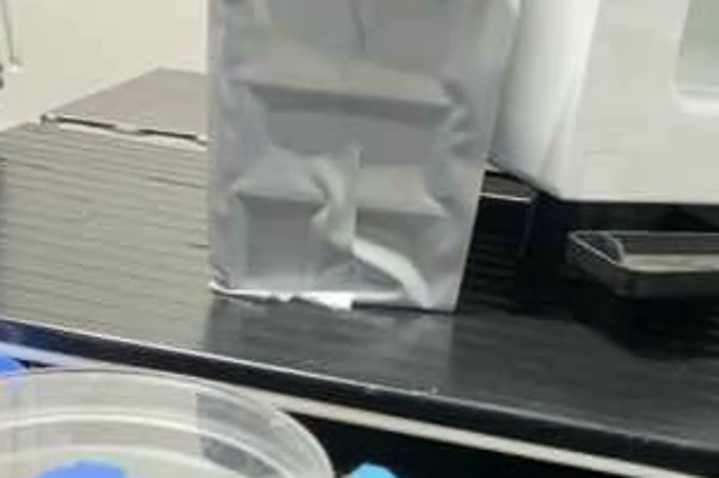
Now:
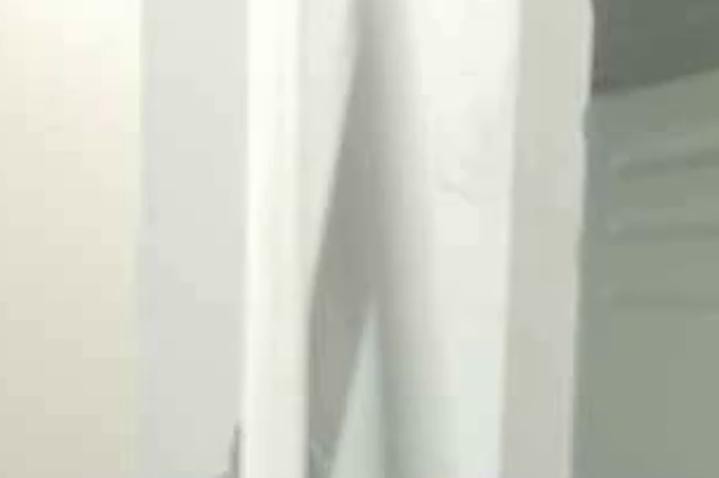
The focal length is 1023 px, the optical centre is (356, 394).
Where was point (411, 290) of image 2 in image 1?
out of view
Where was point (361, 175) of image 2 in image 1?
out of view
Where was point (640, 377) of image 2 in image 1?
out of view
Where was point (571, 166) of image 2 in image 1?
out of view
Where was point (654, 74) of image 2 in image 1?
out of view
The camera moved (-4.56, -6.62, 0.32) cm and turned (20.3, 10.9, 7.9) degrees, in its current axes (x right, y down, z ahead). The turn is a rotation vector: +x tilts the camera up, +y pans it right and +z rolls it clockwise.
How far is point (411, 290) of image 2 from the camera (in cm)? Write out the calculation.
In image 1: out of view, so can't triangulate
Depth ≈ 38.5 cm
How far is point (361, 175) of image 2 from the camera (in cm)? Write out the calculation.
In image 1: out of view, so can't triangulate
Depth ≈ 41.3 cm
